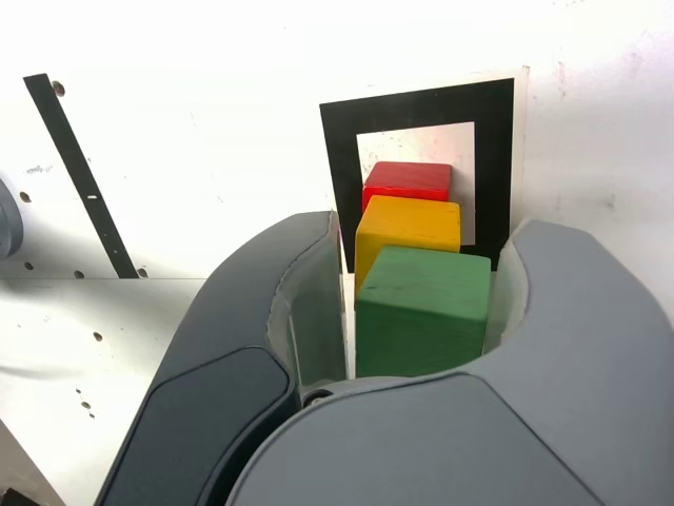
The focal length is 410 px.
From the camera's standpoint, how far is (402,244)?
15.8cm

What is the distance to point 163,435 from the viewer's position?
0.06 m

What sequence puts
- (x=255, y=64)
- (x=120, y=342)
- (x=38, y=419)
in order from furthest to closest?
(x=38, y=419) → (x=120, y=342) → (x=255, y=64)

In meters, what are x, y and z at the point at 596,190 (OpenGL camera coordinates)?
(0.134, 0.032, -0.208)

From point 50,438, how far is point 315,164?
0.50m

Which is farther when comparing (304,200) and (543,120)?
(304,200)

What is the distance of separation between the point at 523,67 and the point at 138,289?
30.2 centimetres

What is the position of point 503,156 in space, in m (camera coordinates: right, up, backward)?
(0.088, 0.050, -0.211)

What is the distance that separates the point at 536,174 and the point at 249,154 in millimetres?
160

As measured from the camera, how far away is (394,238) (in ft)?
0.52

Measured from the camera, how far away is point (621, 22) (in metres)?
0.17

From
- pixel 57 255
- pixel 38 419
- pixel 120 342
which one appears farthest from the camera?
pixel 38 419

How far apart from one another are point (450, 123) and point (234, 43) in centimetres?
12.1

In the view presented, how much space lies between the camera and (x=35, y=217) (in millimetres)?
315

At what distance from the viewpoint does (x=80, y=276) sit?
33.6cm

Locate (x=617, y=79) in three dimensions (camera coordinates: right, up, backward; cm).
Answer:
(12.8, 7.8, -18.3)

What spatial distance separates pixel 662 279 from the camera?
22.1 cm

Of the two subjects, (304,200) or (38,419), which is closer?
(304,200)

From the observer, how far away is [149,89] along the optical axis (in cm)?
24.1

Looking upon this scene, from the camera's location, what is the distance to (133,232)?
0.977ft

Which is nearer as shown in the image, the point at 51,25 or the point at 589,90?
the point at 589,90

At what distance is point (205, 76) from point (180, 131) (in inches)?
1.52

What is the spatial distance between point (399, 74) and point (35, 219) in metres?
0.29
